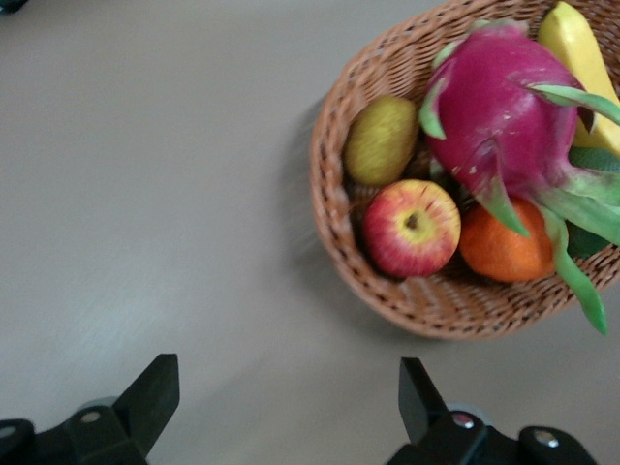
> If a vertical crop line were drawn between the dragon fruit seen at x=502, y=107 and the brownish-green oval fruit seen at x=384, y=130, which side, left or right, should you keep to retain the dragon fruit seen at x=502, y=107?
right
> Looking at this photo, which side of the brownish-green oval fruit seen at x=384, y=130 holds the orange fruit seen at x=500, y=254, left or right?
right
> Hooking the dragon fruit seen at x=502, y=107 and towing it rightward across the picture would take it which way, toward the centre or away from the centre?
away from the centre
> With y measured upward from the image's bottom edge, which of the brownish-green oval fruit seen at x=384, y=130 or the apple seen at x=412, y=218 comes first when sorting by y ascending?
the apple
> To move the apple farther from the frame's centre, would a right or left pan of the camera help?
left
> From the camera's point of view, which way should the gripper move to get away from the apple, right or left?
left
